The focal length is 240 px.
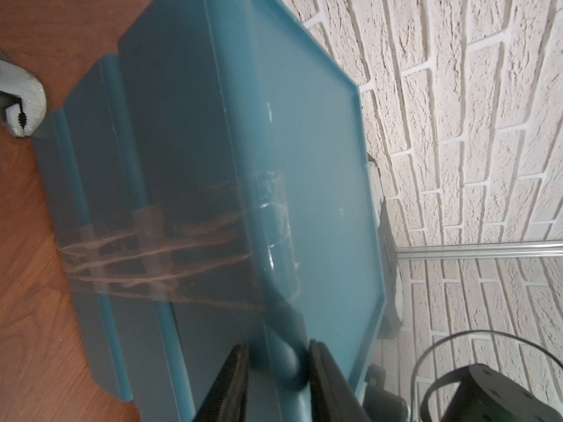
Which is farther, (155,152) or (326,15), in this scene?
(326,15)

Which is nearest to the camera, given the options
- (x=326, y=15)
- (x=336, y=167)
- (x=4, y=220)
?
(x=336, y=167)

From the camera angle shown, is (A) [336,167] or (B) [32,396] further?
(B) [32,396]

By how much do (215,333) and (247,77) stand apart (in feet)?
0.305

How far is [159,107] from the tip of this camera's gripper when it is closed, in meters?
0.105

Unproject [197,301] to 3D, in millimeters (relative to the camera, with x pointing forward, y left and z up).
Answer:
(101, 36, -36)

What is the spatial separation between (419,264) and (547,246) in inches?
13.72

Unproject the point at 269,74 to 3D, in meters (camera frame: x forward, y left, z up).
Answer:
(0.102, 0.005, 0.055)

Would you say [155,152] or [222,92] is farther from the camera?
[155,152]

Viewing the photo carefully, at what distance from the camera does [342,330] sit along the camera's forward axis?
15.3 cm

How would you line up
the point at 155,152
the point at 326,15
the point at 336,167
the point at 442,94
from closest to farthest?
the point at 155,152
the point at 336,167
the point at 326,15
the point at 442,94

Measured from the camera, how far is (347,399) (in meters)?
0.062

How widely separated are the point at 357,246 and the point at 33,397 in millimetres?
283

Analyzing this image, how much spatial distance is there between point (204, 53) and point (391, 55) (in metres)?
0.469

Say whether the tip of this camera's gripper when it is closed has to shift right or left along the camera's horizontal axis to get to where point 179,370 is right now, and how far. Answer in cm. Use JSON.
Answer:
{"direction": "left", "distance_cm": 5.2}

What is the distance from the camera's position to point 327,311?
13.9cm

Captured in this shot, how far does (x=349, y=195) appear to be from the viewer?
0.595 feet

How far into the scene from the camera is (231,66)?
0.259 ft

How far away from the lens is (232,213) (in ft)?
0.272

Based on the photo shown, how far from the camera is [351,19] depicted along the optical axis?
0.405 metres

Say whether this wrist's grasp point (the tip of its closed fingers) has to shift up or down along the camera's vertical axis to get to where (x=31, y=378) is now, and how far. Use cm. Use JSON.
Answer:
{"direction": "down", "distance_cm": 7.4}

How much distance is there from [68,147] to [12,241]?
10.0 centimetres

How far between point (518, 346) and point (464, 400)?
0.625 meters

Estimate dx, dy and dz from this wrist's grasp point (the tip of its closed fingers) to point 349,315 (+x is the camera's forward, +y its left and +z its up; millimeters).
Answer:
(69, -47, -17)

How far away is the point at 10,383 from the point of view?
0.585 ft

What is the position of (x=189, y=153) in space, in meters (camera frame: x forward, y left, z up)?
(0.091, 0.035, 0.021)

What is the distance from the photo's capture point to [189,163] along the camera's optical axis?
9.2 centimetres
